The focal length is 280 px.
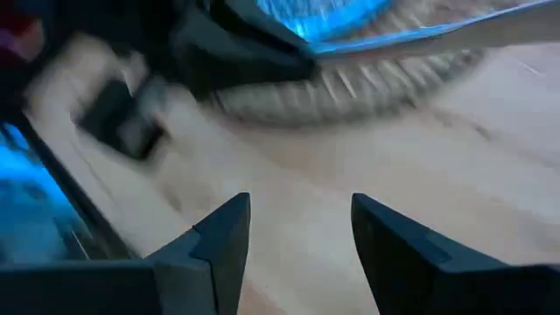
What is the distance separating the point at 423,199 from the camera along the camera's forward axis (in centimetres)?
18.3

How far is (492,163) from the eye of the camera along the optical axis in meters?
0.178

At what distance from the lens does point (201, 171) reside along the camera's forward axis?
0.850ft

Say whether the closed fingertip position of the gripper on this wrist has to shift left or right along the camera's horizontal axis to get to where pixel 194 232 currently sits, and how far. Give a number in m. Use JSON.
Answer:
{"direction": "left", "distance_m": 0.032}

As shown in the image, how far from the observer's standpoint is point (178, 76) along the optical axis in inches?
6.40

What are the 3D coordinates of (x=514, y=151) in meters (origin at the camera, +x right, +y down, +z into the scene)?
(0.148, -0.004, 0.176)

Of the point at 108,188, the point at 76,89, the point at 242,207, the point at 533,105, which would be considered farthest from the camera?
the point at 76,89

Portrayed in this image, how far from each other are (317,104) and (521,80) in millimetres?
143

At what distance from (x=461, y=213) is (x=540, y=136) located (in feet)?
0.231

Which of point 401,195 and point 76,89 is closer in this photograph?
point 401,195

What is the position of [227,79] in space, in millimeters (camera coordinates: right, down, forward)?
(-30, -45, 160)

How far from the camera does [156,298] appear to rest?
3.9 centimetres

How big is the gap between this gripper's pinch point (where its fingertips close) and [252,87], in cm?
8.4

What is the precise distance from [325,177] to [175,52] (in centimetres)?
13.1

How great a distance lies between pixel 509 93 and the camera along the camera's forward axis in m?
0.193

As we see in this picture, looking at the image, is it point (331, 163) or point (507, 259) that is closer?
point (507, 259)

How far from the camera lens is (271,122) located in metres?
0.251

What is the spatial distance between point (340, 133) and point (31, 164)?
0.402 meters

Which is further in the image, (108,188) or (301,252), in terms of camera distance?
(108,188)

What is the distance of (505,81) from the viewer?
19.7cm

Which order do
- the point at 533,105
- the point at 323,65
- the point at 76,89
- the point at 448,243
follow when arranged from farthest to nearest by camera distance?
the point at 76,89, the point at 533,105, the point at 323,65, the point at 448,243

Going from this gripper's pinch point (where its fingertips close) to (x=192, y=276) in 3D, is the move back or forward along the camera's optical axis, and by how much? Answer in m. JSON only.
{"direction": "back", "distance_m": 0.058}

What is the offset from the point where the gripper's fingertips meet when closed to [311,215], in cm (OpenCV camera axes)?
(1.2, 2.3, 9.6)

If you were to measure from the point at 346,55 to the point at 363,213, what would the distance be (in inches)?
3.37

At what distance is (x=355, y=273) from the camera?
0.586ft

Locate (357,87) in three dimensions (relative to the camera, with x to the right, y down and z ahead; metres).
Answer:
(0.063, -0.058, 0.232)

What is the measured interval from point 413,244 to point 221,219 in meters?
0.050
